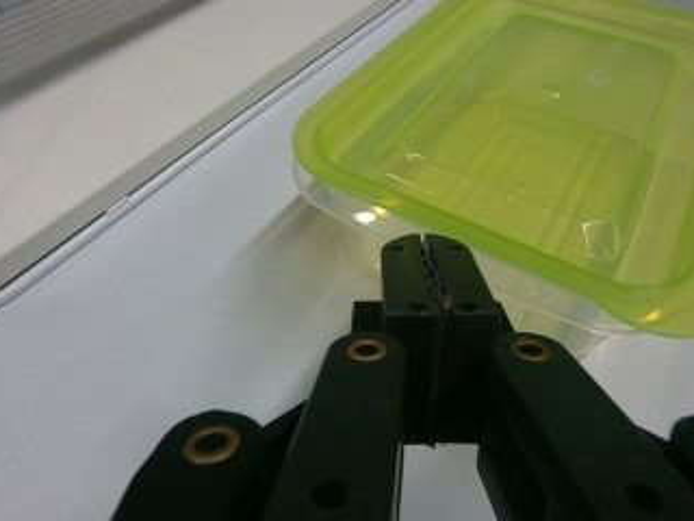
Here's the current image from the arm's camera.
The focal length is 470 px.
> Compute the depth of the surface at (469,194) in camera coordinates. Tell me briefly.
The camera is separated from the surface at (469,194) by 0.186 m.
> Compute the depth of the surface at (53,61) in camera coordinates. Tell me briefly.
The camera is separated from the surface at (53,61) by 0.228 m.
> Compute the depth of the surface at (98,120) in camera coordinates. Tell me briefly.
The camera is separated from the surface at (98,120) by 0.198 m.
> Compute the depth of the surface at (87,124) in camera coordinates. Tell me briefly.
The camera is separated from the surface at (87,124) by 0.197 m.
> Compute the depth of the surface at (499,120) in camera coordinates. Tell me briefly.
The camera is separated from the surface at (499,120) by 0.214 m.
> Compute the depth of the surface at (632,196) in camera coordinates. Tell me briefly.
The camera is separated from the surface at (632,196) by 0.179 m.
